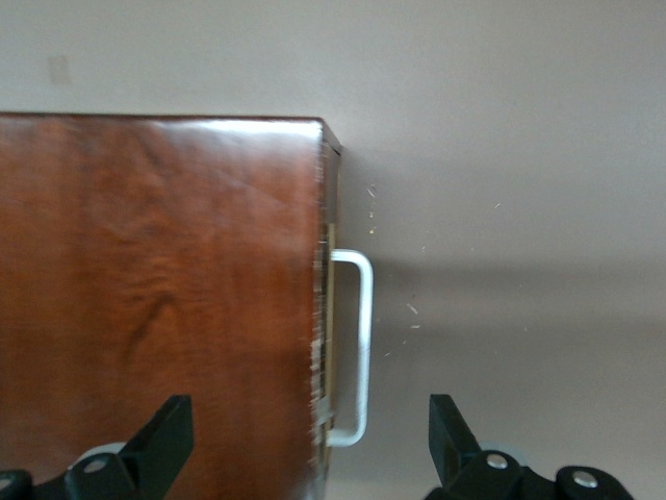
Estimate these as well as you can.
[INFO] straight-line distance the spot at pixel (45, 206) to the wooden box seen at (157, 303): 0.095 meters
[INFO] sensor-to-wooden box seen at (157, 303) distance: 0.267 meters
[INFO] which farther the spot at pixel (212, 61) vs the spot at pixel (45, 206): The spot at pixel (212, 61)
